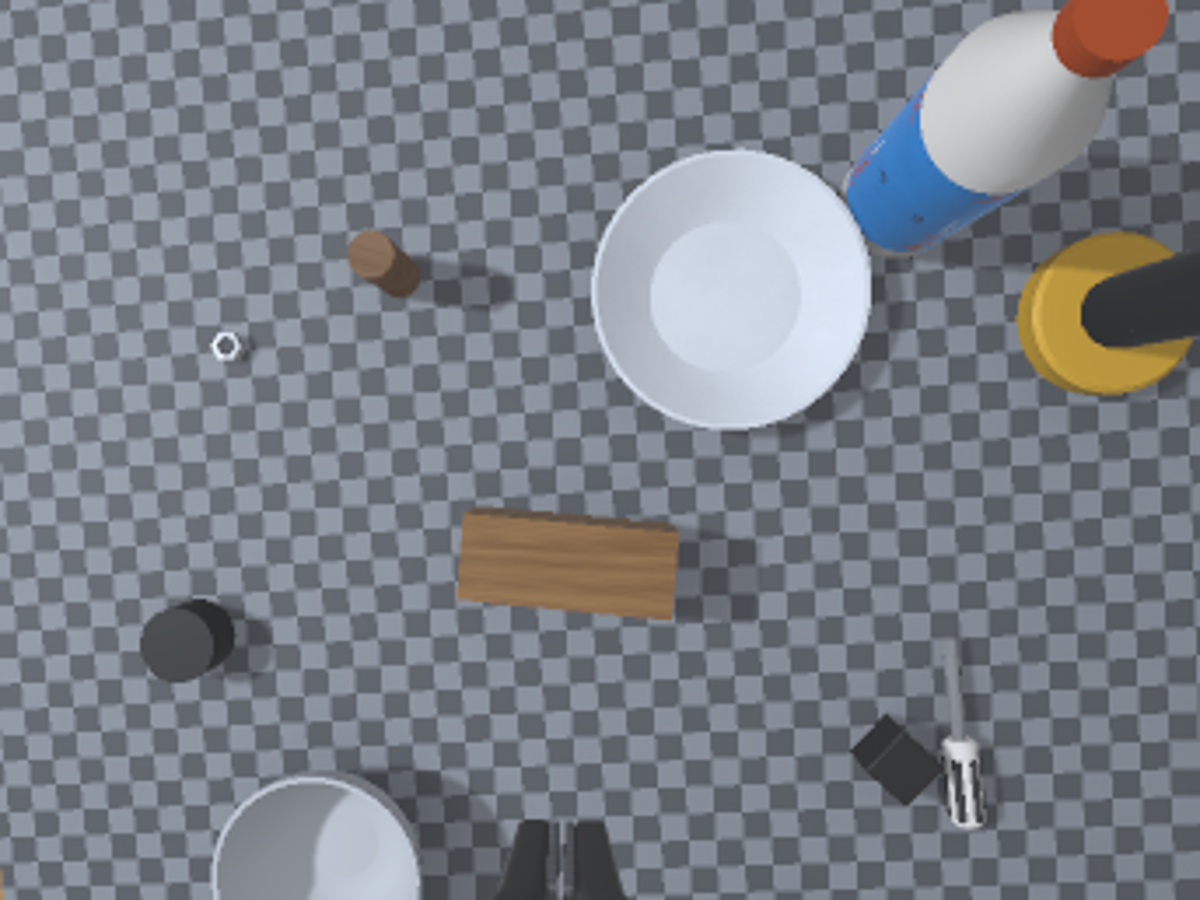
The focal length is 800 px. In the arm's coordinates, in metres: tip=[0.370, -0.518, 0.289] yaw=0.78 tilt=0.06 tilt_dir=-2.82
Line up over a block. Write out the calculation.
Block: pixel (568, 562)
Where the gripper would land: (595, 573)
Error right in the picture ≈ -0.015 m
Error up in the picture ≈ 0.005 m
Picture right, in the arm's axes = (cos(yaw), sin(yaw)) = (cos(0.78), sin(0.78)) = (0.711, 0.703)
Picture up, in the arm's axes = (-sin(yaw), cos(yaw)) = (-0.703, 0.711)
Move = error right × picture right + error up × picture up = -0.015 × (0.711, 0.703) + 0.005 × (-0.703, 0.711) = (-0.014, -0.007) m
Target = tip + move = (0.370, -0.518) + (-0.014, -0.007) = (0.356, -0.525) m
Distance to move = √((-0.014)² + (-0.007)²) = 0.016 m
Already lined up (within 0.02 m)? 0.016 < 0.02, so yes
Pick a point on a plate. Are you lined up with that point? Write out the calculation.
Plate: pixel (732, 288)
Where the gripper would land: (595, 573)
Error right in the picture ≈ 0.078 m
Error up in the picture ≈ 0.162 m
Picture right, in the arm's axes = (cos(yaw), sin(yaw)) = (cos(0.78), sin(0.78)) = (0.711, 0.703)
Picture up, in the arm's axes = (-sin(yaw), cos(yaw)) = (-0.703, 0.711)
Move = error right × picture right + error up × picture up = 0.078 × (0.711, 0.703) + 0.162 × (-0.703, 0.711) = (-0.058, 0.170) m
Target = tip + move = (0.370, -0.518) + (-0.058, 0.170) = (0.312, -0.348) m
Distance to move = √((-0.058)² + 0.170²) = 0.180 m
Lined up (within 0.02 m)? 0.180 ≥ 0.02, so no
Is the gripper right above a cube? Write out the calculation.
Cube: pixel (897, 761)
Where the gripper would land: (595, 573)
Error right in the picture ≈ 0.172 m
Error up in the picture ≈ -0.107 m
Picture right, in the arm's axes = (cos(yaw), sin(yaw)) = (cos(0.78), sin(0.78)) = (0.711, 0.703)
Picture up, in the arm's axes = (-sin(yaw), cos(yaw)) = (-0.703, 0.711)
Move = error right × picture right + error up × picture up = 0.172 × (0.711, 0.703) + (-0.107) × (-0.703, 0.711) = (0.198, 0.045) m
Target = tip + move = (0.370, -0.518) + (0.198, 0.045) = (0.568, -0.473) m
Distance to move = √(0.198² + 0.045²) = 0.203 m
Lined up (within 0.02 m)? 0.203 ≥ 0.02, so no
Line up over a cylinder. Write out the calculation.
Cylinder: pixel (383, 264)
Where the gripper would land: (595, 573)
Error right in the picture ≈ -0.117 m
Error up in the picture ≈ 0.163 m
Picture right, in the arm's axes = (cos(yaw), sin(yaw)) = (cos(0.78), sin(0.78)) = (0.711, 0.703)
Picture up, in the arm's axes = (-sin(yaw), cos(yaw)) = (-0.703, 0.711)
Move = error right × picture right + error up × picture up = -0.117 × (0.711, 0.703) + 0.163 × (-0.703, 0.711) = (-0.198, 0.034) m
Target = tip + move = (0.370, -0.518) + (-0.198, 0.034) = (0.172, -0.484) m
Distance to move = √((-0.198)² + 0.034²) = 0.201 m
Already lined up (within 0.02 m)? 0.201 ≥ 0.02, so no
